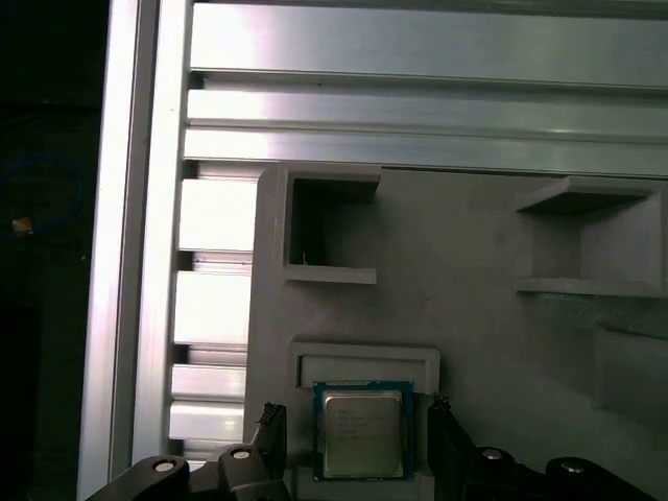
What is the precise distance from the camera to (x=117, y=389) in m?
0.175

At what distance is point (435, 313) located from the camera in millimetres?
169

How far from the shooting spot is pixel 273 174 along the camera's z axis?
173 mm

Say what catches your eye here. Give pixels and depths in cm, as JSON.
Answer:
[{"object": "cpu", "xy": [362, 433], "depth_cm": 15.2}]

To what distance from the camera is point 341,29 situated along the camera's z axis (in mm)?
182

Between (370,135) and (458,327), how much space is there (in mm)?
90

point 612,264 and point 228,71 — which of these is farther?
point 228,71

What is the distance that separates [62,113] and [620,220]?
4.109 ft

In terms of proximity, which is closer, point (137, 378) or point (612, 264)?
point (612, 264)

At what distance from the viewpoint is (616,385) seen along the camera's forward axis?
0.157 m

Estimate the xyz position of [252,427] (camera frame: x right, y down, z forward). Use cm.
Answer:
(-3.3, 6.9, 16.6)

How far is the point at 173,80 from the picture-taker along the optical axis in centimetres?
18.1

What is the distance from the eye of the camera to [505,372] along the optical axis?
16.7 centimetres

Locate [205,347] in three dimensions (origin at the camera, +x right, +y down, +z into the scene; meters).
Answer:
(-0.056, 0.039, 0.177)

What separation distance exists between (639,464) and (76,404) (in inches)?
45.79

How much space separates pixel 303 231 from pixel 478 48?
0.115m

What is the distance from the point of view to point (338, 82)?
0.600 ft
